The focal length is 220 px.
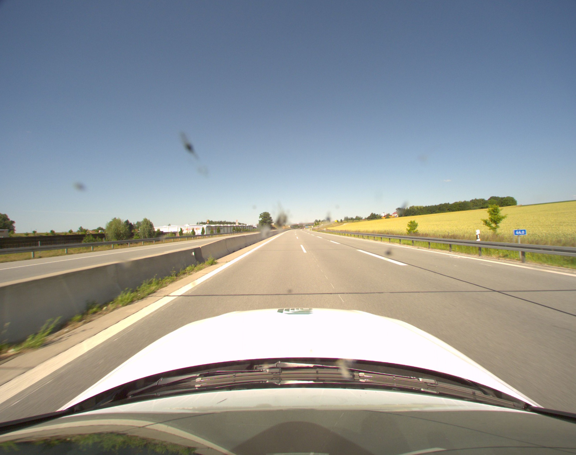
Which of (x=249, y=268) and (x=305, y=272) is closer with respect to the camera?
(x=305, y=272)

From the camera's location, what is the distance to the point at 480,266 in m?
7.86

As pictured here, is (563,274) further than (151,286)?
Yes

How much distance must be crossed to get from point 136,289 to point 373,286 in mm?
5709

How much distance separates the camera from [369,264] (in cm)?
875

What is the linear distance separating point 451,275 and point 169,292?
26.5 feet

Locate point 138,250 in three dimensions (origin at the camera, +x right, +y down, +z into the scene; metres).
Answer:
(-13.28, 2.06, 18.59)

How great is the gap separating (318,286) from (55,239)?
92341 millimetres

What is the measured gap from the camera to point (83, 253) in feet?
54.6

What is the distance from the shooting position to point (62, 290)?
150 inches

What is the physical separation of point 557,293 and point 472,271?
7.94ft

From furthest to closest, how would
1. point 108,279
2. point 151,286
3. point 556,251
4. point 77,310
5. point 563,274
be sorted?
point 556,251
point 563,274
point 151,286
point 108,279
point 77,310

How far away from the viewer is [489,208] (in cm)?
1419

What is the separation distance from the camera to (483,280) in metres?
5.95

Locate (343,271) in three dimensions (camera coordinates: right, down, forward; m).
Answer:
(1.79, 1.54, 7.49)

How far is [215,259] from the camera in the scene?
972 cm

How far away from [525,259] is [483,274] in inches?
167

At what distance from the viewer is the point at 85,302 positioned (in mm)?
4104

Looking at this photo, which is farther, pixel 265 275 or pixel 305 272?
pixel 305 272

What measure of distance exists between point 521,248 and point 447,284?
20.7 feet

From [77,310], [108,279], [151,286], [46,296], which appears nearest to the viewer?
[46,296]

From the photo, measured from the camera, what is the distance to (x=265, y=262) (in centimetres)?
954

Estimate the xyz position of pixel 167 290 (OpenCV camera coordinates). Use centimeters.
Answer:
(-314, 161, 543)
